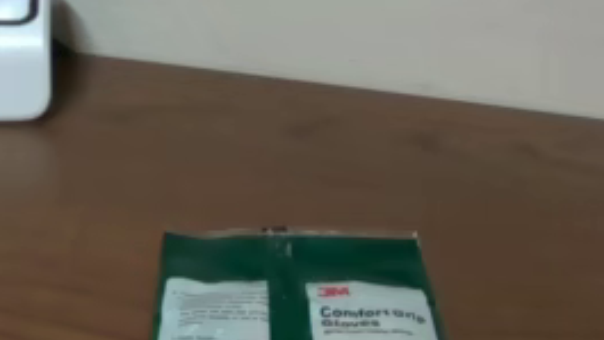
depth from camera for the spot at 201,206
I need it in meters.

Looks like 0.44 m.

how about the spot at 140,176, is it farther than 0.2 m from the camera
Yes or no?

yes

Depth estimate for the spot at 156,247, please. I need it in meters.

Approximately 0.40 m.

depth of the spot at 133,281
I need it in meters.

Depth: 0.37 m.

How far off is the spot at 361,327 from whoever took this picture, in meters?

It's roughly 0.35 m from the lens.

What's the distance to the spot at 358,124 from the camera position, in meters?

0.57 m.

